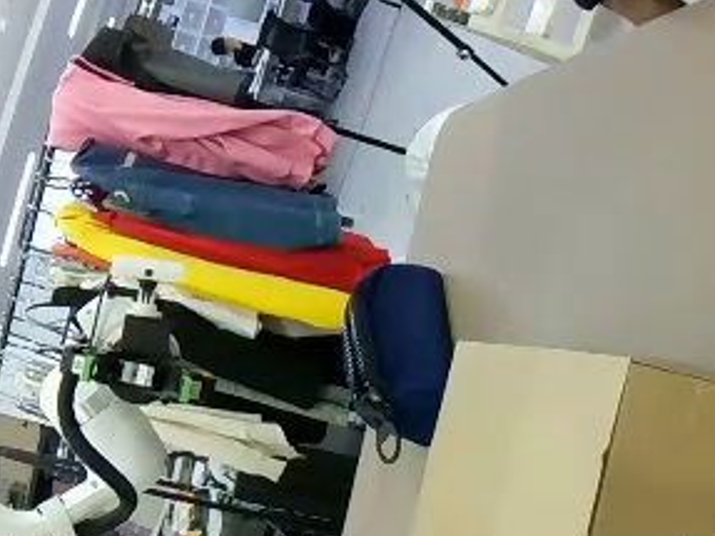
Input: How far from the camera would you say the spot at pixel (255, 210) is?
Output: It's roughly 81.4 inches from the lens.
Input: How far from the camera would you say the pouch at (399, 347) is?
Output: It's roughly 34.8 inches from the lens.
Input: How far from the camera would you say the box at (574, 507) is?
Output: It's roughly 17.1 inches from the lens.
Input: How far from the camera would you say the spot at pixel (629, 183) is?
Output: It's roughly 25.0 inches from the lens.
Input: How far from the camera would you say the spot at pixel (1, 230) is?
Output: It's roughly 213.8 inches from the lens.
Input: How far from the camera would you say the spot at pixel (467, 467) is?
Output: It's roughly 22.9 inches from the lens.
